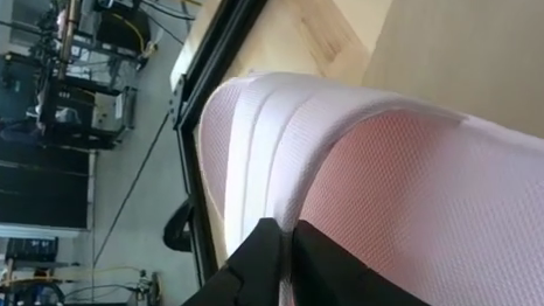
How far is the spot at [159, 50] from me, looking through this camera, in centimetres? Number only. 372.7
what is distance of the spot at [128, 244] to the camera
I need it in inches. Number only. 140.3
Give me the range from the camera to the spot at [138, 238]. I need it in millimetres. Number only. 3358
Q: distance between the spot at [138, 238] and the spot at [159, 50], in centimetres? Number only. 183.8
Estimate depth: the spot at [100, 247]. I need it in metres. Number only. 4.381
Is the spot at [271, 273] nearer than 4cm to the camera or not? no
